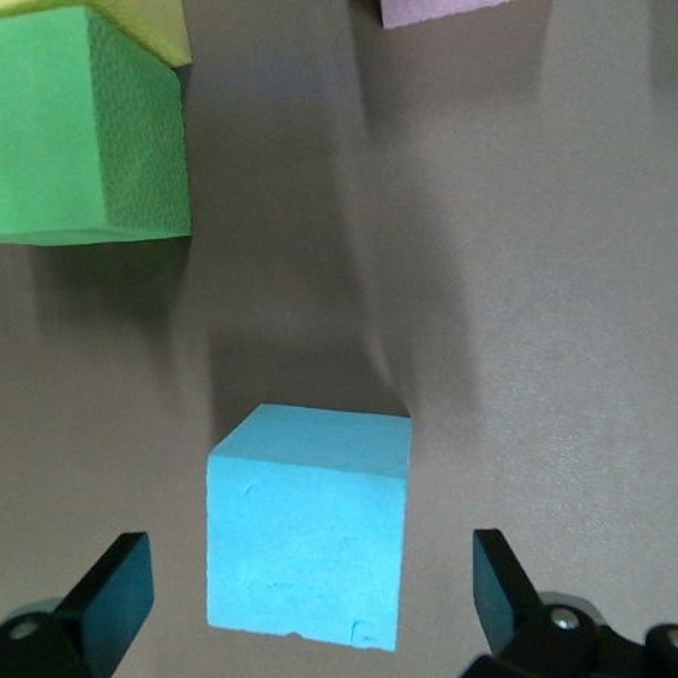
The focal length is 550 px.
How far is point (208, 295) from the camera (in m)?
0.219
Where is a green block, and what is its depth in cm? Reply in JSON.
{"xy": [45, 119], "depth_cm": 15.3}
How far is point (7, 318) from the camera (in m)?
0.230
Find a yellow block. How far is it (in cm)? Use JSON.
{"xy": [153, 21], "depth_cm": 17.9}
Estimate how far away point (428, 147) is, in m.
0.200
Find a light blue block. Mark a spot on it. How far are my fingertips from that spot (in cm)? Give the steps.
Where the fingertips would meet: at (313, 540), depth: about 16.4 cm
Light blue block: at (307, 483), depth: about 16.6 cm
Forward = object depth - fingertip depth = 16.6 - 16.4 = 0.2 cm
Right of the fingertips: about -0.2 cm
Down from the fingertips: about -1.7 cm
Total distance = sqrt(forward^2 + right^2 + down^2) = sqrt(0.2^2 + (-0.2)^2 + (-1.7)^2) = 1.7 cm
